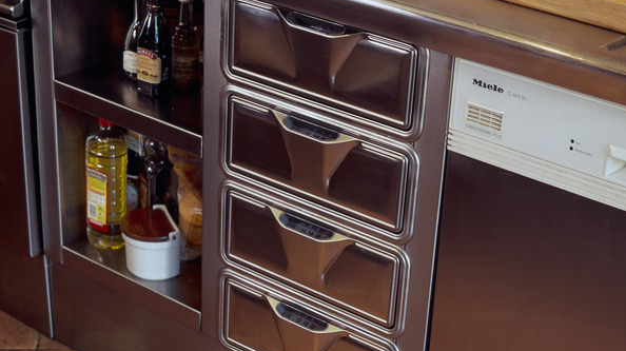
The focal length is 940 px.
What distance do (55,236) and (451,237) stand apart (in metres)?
0.99

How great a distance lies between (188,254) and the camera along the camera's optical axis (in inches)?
80.5

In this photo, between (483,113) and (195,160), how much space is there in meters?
0.76

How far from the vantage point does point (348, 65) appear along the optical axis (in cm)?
149

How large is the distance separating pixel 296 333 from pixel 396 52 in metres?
0.59

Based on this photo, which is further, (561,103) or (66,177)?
(66,177)

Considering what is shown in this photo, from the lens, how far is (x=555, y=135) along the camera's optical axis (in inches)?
51.7

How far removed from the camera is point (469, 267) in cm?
148

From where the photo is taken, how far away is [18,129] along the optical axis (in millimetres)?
1998

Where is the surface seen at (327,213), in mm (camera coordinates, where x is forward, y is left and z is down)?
(1612, -24, 65)

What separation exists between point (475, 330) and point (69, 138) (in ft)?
3.22

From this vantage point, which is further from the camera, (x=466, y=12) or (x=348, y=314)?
(x=348, y=314)

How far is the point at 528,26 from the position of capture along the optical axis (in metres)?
1.33

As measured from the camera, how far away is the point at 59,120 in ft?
6.48

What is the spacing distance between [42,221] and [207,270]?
0.47 metres

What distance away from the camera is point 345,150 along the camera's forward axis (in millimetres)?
1541

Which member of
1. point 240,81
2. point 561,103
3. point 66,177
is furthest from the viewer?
point 66,177

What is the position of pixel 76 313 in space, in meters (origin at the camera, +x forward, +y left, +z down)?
(2.17, 0.54, 0.32)

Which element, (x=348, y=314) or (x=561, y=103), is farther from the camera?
(x=348, y=314)

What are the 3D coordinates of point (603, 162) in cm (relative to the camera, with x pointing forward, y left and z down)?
(128, -39, -2)

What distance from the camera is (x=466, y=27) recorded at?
132cm

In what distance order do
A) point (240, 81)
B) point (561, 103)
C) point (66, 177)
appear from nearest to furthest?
point (561, 103) → point (240, 81) → point (66, 177)

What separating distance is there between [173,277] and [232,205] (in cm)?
33
